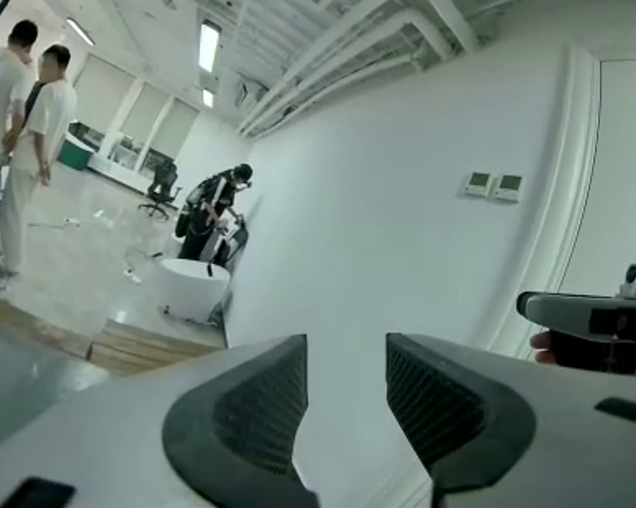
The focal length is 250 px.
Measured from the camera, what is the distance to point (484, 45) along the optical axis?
777 millimetres

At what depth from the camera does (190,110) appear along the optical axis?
178.91 inches

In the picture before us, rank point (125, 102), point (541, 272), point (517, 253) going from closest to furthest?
point (541, 272) < point (517, 253) < point (125, 102)

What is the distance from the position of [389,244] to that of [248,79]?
11.260 ft

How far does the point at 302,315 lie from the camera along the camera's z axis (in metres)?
1.361

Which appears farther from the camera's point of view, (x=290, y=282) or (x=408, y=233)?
(x=290, y=282)

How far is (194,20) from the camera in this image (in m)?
1.849

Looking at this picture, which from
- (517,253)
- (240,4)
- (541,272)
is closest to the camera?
(541,272)

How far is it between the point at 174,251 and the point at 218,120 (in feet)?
10.809

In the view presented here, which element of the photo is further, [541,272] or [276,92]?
[276,92]

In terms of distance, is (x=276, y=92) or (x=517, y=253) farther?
(x=276, y=92)

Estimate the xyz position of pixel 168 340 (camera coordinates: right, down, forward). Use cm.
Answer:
(-117.4, 69.5, 181.7)

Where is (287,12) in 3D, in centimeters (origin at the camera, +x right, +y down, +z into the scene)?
(-30.5, -195.6, 147.8)

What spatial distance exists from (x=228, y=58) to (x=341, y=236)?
3.060 metres

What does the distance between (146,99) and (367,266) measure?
609.9cm

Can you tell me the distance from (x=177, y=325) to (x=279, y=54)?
2.903m

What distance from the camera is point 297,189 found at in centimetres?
204.5

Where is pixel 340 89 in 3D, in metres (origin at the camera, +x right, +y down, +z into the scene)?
(0.193, -1.619, 2.115)

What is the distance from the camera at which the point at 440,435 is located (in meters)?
0.063

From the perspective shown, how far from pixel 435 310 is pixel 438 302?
0.092ft

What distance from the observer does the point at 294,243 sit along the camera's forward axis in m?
1.749

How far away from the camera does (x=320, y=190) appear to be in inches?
66.17

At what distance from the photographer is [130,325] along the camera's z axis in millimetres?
1737
